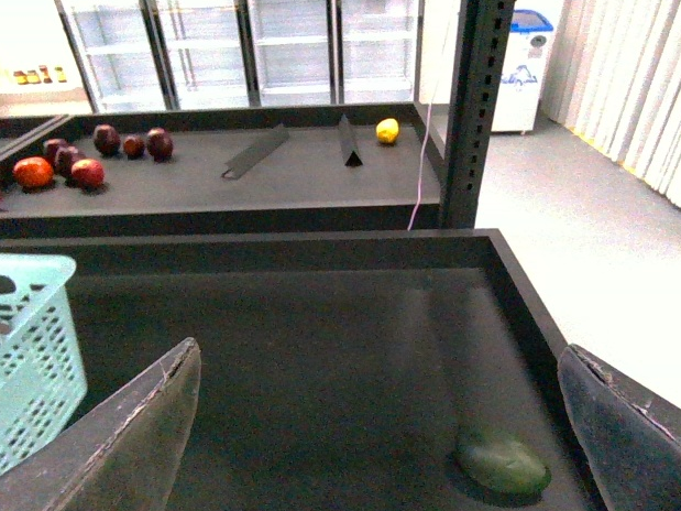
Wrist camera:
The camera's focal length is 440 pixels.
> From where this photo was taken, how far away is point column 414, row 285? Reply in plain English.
Along the camera's viewing axis, point column 414, row 285 is 30.4 inches out.
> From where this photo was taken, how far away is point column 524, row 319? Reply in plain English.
Along the camera's viewing axis, point column 524, row 319 is 25.0 inches out.
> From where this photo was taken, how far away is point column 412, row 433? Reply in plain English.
Along the camera's viewing axis, point column 412, row 433 is 20.7 inches out.
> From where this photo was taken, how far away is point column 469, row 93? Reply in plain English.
Along the camera's viewing axis, point column 469, row 93 is 26.2 inches out.
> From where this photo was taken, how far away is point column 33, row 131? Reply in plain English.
Along the camera's viewing axis, point column 33, row 131 is 52.6 inches out.
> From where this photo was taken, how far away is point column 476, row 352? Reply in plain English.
Along the camera's viewing axis, point column 476, row 352 is 25.1 inches out.
